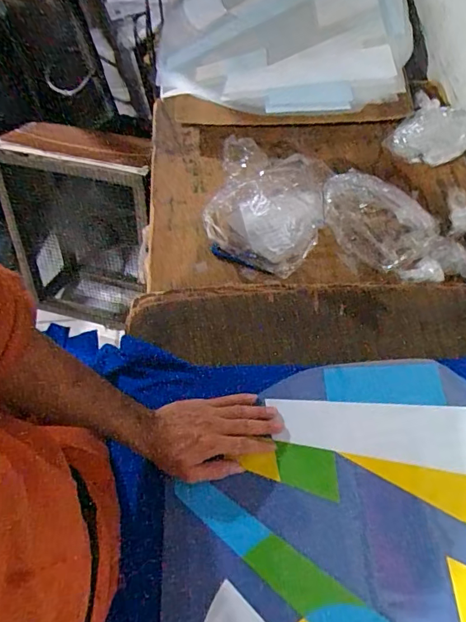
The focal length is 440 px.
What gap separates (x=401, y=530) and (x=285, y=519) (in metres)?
0.138

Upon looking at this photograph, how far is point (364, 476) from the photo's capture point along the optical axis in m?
0.568

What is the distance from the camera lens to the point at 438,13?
2.927 ft

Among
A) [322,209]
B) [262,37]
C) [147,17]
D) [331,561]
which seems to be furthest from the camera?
[147,17]

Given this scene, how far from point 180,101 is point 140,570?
774mm

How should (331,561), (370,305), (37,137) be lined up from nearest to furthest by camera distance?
(331,561) < (370,305) < (37,137)

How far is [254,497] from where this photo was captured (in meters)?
0.564

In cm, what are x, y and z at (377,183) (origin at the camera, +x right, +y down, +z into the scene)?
(22.6, -20.0, 66.9)

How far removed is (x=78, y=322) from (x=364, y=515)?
47.72 inches

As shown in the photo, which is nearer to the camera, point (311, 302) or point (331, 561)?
point (331, 561)

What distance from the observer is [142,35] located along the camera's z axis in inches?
43.08

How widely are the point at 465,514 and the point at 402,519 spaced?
3.03 inches

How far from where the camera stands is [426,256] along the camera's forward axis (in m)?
0.699

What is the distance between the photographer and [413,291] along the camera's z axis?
2.223 feet

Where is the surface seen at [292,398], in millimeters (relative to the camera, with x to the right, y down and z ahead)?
(83, 120, 618)

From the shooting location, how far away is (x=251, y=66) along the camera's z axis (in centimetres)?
85.6

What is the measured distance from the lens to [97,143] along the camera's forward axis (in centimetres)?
122.8

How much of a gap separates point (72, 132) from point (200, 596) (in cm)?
118.7

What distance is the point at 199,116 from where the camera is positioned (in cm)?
82.7

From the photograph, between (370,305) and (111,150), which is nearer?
(370,305)

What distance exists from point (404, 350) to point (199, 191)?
452mm

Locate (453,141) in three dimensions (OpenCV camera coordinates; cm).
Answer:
(40.5, -31.1, 77.8)

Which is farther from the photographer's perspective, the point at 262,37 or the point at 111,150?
the point at 111,150
